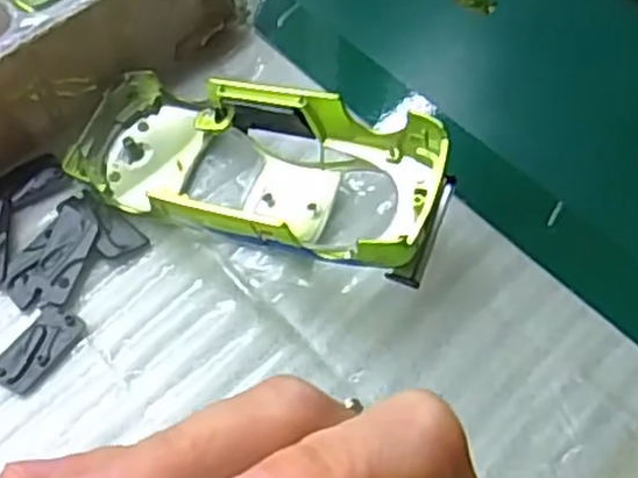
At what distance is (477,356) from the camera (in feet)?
0.90

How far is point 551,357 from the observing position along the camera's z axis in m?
0.28

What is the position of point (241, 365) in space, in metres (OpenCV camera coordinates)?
(-0.026, 0.043, 0.269)

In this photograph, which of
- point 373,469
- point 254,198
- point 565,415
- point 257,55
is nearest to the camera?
point 373,469

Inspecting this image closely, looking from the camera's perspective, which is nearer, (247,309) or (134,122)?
(247,309)

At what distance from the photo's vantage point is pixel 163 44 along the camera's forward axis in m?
0.31

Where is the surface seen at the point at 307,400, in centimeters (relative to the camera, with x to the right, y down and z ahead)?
(-0.2, 3.0, 14.8)

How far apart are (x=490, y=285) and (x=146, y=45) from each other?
0.516 ft

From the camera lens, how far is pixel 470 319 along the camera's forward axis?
11.00 inches

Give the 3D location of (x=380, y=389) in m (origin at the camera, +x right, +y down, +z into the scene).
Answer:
(0.020, 0.049, 0.267)

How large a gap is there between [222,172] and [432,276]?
3.44 inches

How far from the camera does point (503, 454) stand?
0.26 metres

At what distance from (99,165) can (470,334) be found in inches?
5.81

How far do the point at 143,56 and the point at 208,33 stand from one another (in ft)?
0.10

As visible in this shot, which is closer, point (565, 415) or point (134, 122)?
point (565, 415)

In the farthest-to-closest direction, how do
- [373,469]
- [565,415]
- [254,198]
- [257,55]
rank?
[257,55] → [254,198] → [565,415] → [373,469]

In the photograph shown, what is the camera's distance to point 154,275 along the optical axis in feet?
0.93

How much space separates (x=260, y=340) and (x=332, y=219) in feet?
0.17

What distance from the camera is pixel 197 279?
0.28m

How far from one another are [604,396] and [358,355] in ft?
0.26

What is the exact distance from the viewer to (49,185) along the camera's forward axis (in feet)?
0.97

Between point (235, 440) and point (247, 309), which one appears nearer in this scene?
point (235, 440)

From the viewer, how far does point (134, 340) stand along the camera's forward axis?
271mm
